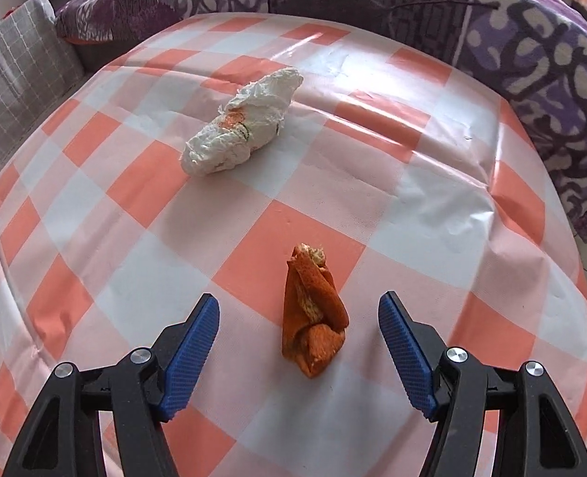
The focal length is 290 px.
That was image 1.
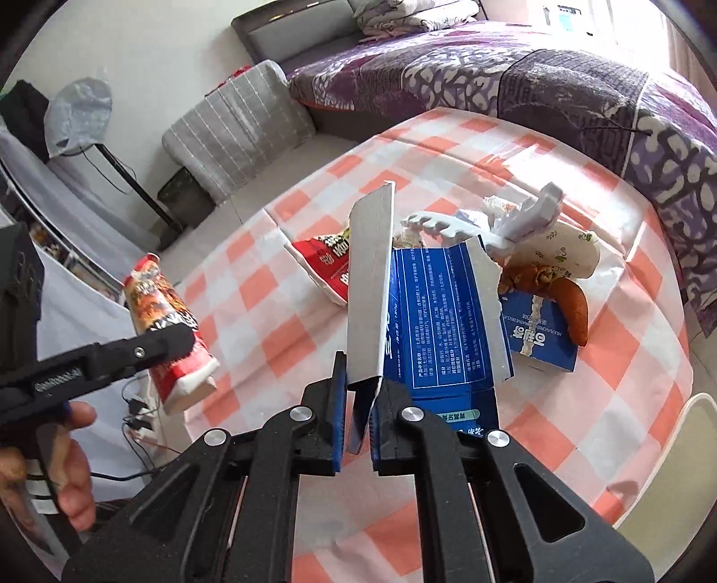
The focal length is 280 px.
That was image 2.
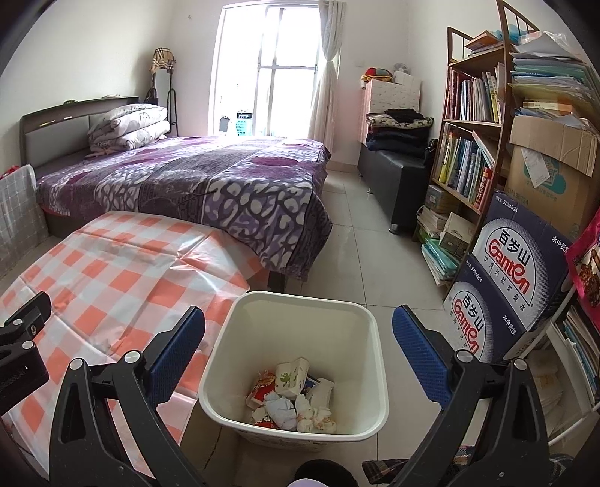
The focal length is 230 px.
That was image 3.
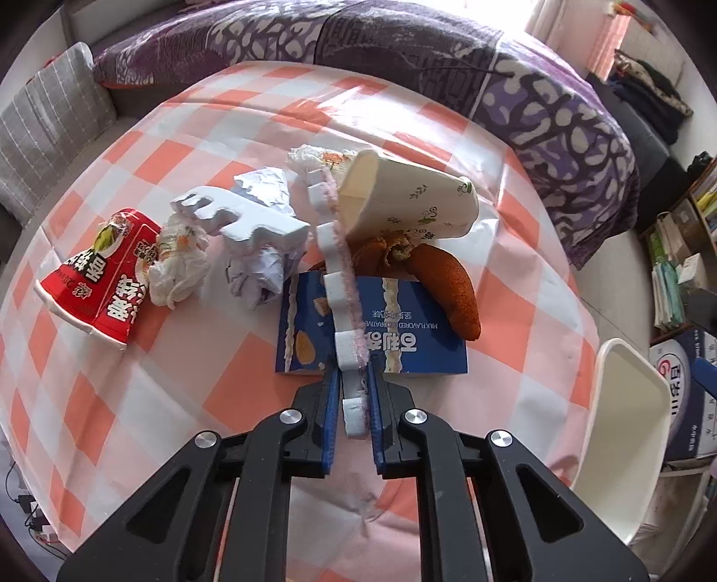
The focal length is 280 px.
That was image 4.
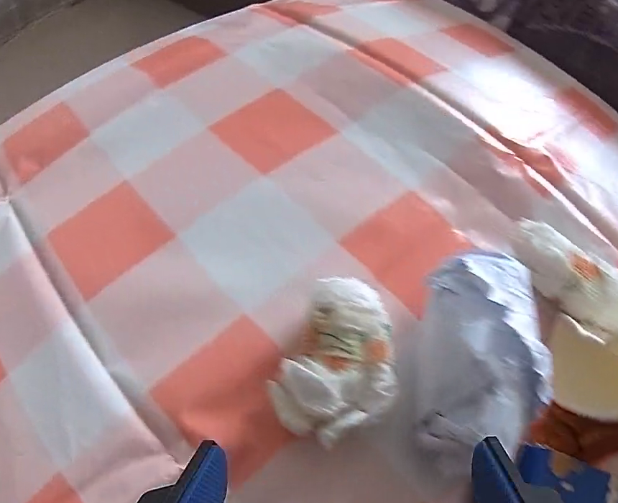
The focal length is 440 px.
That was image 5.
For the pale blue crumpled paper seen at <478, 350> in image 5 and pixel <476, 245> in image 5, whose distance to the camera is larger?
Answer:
pixel <476, 245> in image 5
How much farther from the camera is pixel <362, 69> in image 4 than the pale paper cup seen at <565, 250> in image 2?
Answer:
0.138 m
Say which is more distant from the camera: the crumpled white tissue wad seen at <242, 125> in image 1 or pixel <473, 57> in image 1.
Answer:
pixel <473, 57> in image 1
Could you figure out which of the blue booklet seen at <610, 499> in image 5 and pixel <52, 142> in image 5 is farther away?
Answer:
pixel <52, 142> in image 5
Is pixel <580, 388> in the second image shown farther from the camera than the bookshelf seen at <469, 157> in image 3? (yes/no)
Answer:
no
